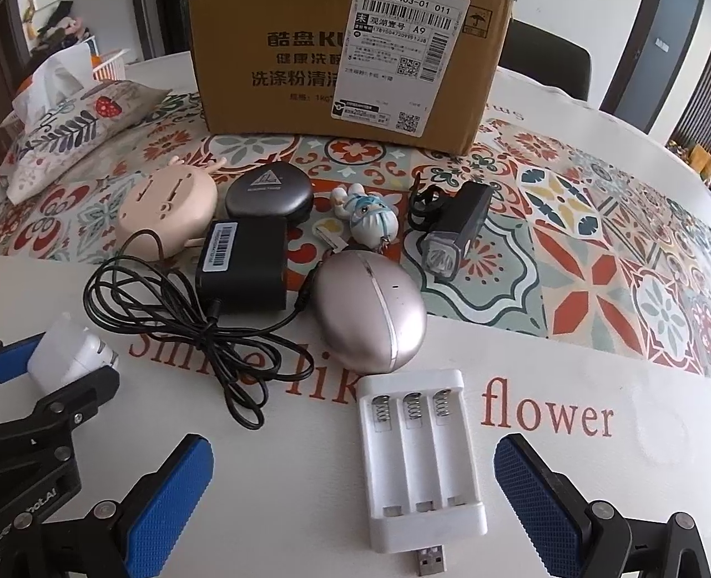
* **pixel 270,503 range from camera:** 12 centimeters
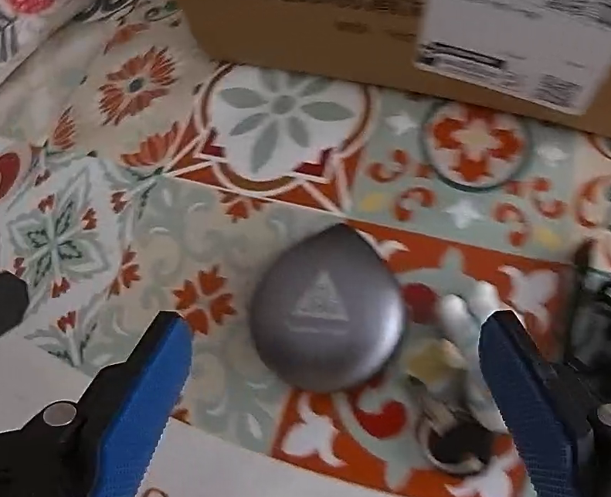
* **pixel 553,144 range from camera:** 19 centimeters
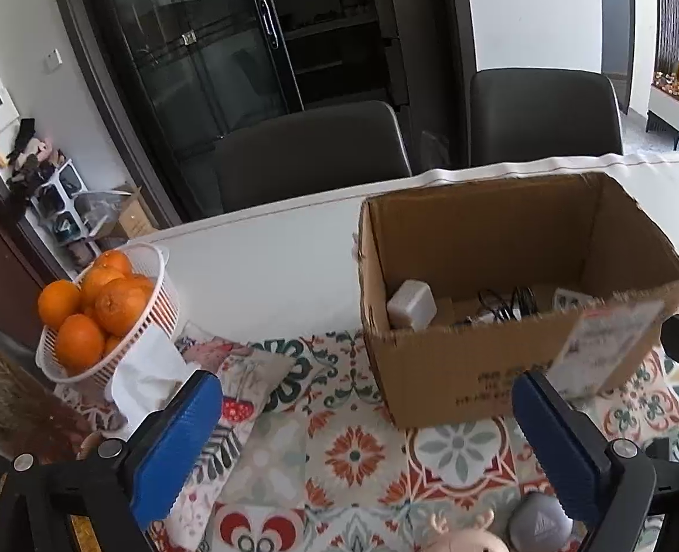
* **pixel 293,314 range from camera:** 44 centimeters
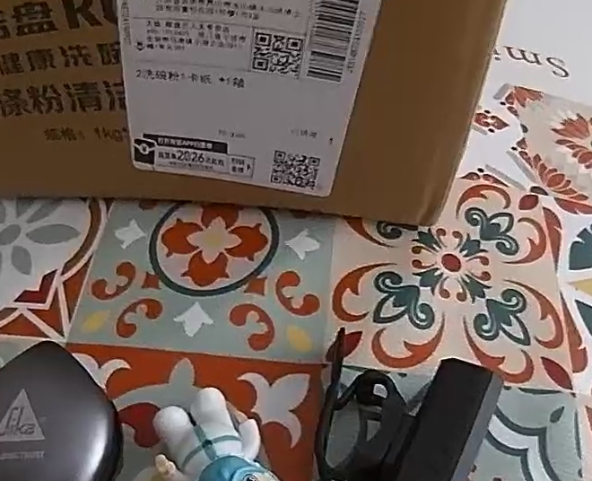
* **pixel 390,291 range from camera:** 20 centimeters
